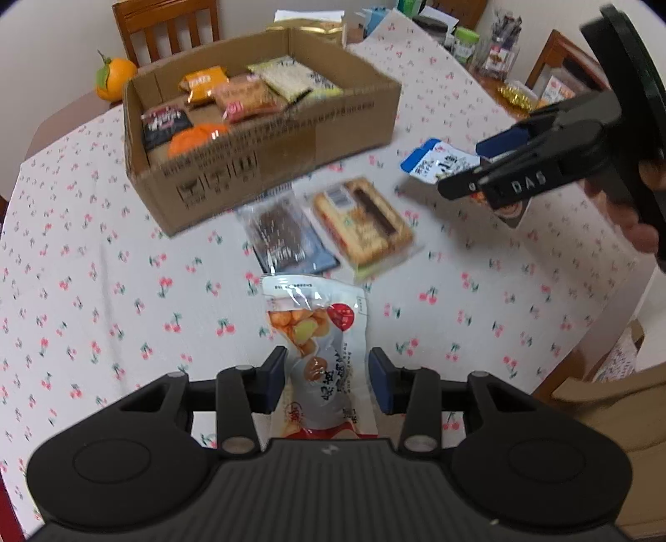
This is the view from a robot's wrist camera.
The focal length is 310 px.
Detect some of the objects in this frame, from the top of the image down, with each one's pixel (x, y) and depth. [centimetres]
1. clear plastic snack package: [291, 79]; 32.0 cm
2. orange fruit: [111, 79]; 31.9 cm
3. orange snack packet: [200, 84]; 30.2 cm
4. orange snack packet: [242, 97]; 28.0 cm
5. black snack packet: [160, 124]; 27.2 cm
6. orange snack packet: [186, 140]; 25.5 cm
7. cardboard box: [259, 155]; 22.9 cm
8. clear plastic snack package: [373, 237]; 23.2 cm
9. clear plastic snack package: [283, 239]; 23.2 cm
10. clear plastic snack package: [321, 322]; 15.2 cm

